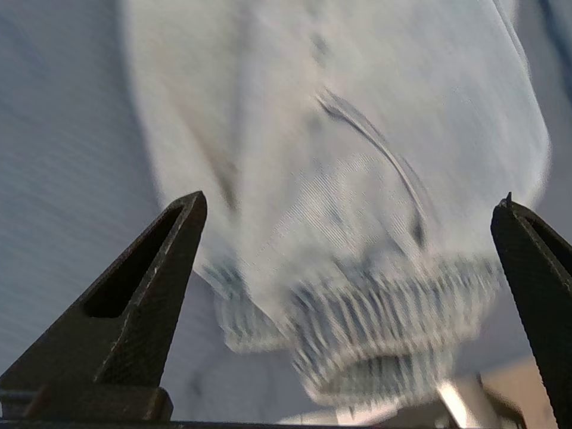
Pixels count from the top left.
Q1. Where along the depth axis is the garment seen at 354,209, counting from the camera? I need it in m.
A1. ~0.251 m

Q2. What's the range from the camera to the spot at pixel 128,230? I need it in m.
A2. ~0.268 m

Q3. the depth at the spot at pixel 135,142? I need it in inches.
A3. ~10.7 in

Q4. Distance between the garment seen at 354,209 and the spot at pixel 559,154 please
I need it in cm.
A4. ~22.6 cm

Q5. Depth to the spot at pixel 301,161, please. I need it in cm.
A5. ~25.7 cm

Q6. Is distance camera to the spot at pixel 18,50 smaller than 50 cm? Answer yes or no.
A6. yes

